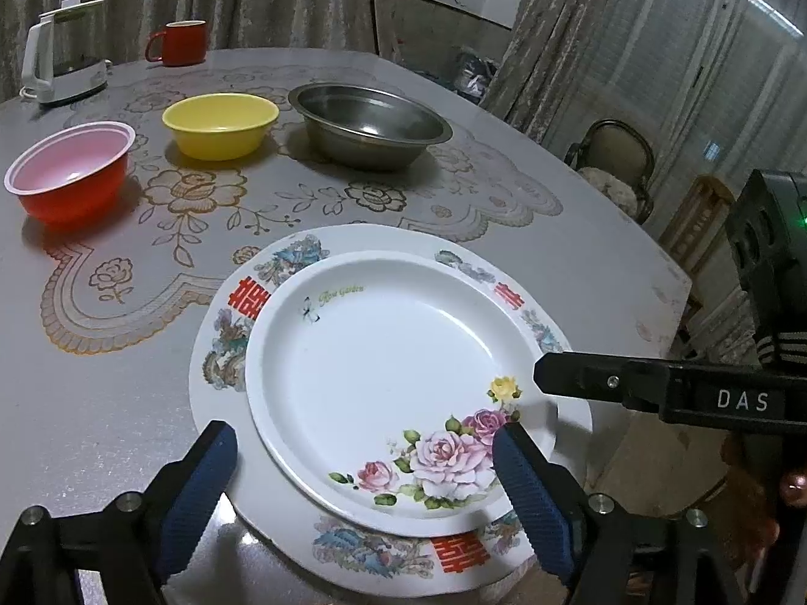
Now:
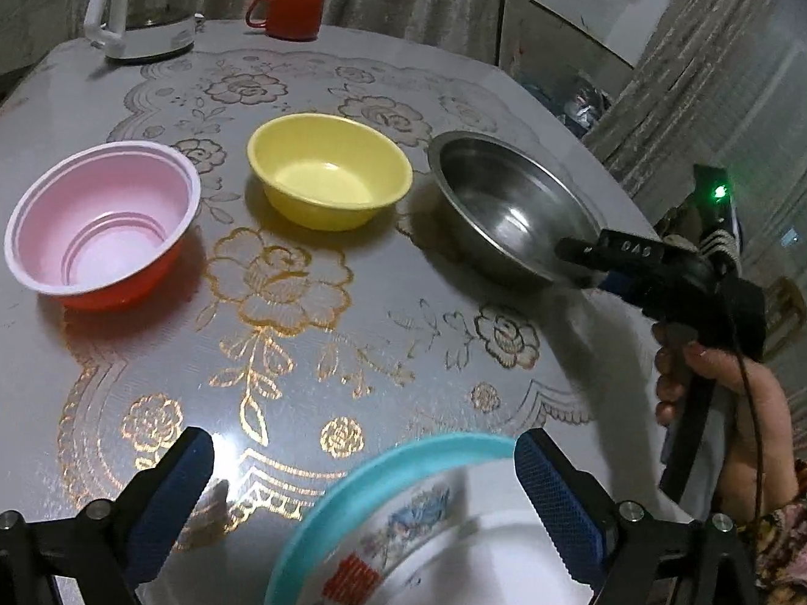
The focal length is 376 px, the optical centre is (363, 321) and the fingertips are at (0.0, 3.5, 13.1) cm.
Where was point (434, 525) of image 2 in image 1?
[314, 265]
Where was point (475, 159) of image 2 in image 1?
[331, 102]
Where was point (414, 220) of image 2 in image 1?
[290, 148]
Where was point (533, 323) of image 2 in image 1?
[398, 188]
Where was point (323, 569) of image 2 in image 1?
[229, 292]
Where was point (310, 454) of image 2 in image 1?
[225, 266]
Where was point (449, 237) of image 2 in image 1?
[319, 152]
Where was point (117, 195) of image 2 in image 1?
[76, 161]
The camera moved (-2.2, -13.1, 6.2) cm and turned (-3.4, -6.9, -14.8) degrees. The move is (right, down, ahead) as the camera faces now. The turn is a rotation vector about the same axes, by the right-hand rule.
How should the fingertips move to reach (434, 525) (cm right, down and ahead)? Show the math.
Match in image 1: (314, 265)
Lens distortion: too large to triangulate
Estimated depth ≈ 13.9 cm
Right of the camera ≈ 3.0 cm
Down from the camera ≈ 8.6 cm
From the fingertips = (right, down, depth) - fingertips = (3.0, 8.6, 13.9) - (0.0, 3.5, 13.1) = (3.0, 5.1, 0.8) cm
Between the fingers? no
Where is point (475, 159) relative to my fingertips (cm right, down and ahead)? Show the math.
Match in image 1: (331, 102)
Lens distortion: too large to triangulate
Estimated depth ≈ 30.1 cm
Right of the camera ≈ 10.0 cm
Down from the camera ≈ -14.4 cm
From the fingertips = (right, down, depth) - fingertips = (10.0, -14.4, 30.1) - (0.0, 3.5, 13.1) = (10.0, -17.9, 17.0) cm
Between the fingers? no
